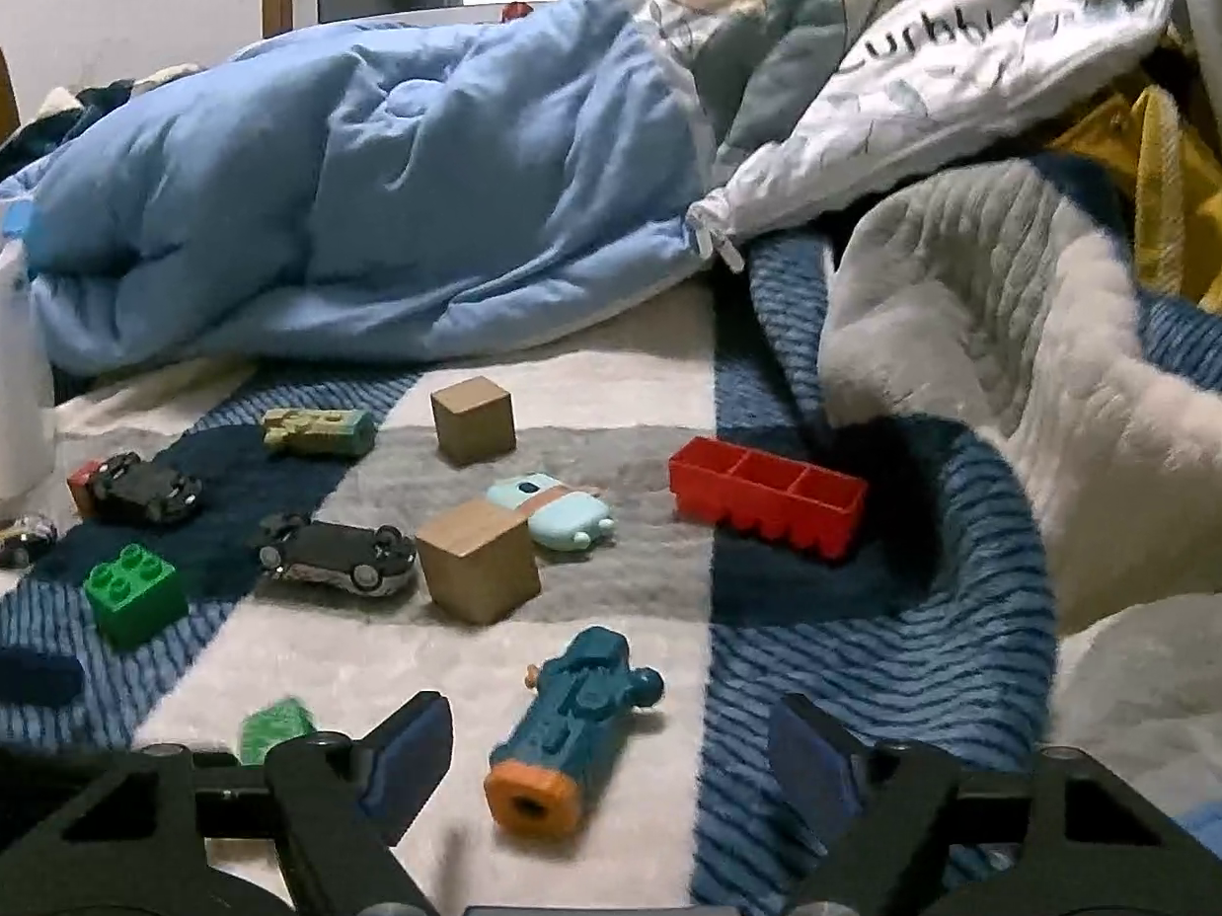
Prompt: To shift a digital zoom from framing the overturned black car at x=337, y=557 to framing the long red plastic brick at x=766, y=502, which horizontal direction must the view pan in the image, left or right?
Response: right

Prompt: Would shifting the long red plastic brick at x=766, y=502 a little to the left in the picture bring it closer to the orange muzzle at x=535, y=801 there?
Response: yes

Prompt: If this photo were printed on thin paper, held up to a light and viewed from the back, on which side would the overturned black car at x=337, y=557 be: left or right?
Response: right

Prompt: Reading the picture like a line of English text, which of the pale turquoise toy at x=554, y=512 or the olive toy vehicle at x=319, y=430 would you reach first?
Response: the olive toy vehicle

